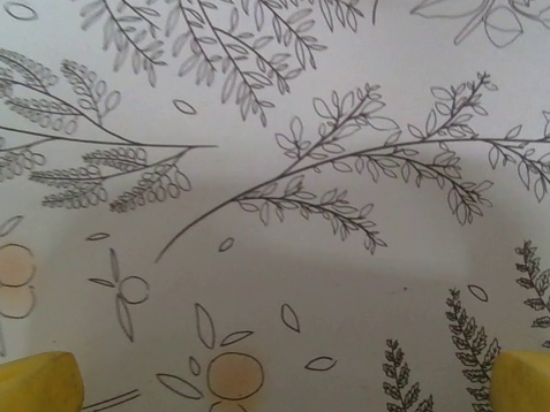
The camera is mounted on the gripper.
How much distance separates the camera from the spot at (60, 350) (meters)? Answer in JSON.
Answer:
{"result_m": 0.105}
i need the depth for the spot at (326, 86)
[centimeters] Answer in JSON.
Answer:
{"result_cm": 10.5}
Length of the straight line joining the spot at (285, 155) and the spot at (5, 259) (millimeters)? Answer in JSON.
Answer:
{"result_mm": 70}
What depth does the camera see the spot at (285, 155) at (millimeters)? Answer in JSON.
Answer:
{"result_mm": 105}
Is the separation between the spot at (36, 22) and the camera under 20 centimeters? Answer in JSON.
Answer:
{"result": true}
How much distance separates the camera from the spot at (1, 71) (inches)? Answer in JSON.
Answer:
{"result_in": 4.4}
